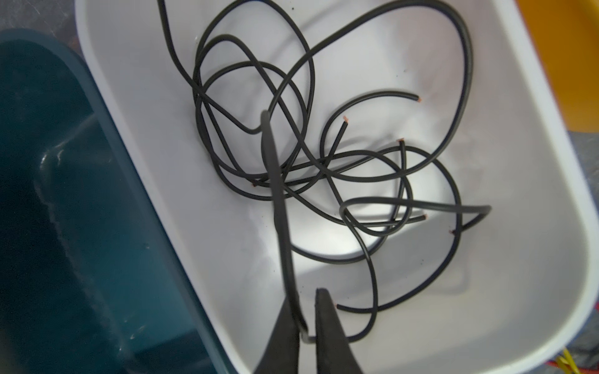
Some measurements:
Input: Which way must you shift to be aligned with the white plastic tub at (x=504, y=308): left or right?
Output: right
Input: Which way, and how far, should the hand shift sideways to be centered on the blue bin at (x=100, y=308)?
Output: left: 179 mm
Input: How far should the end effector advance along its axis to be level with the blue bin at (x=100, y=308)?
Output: 62 mm
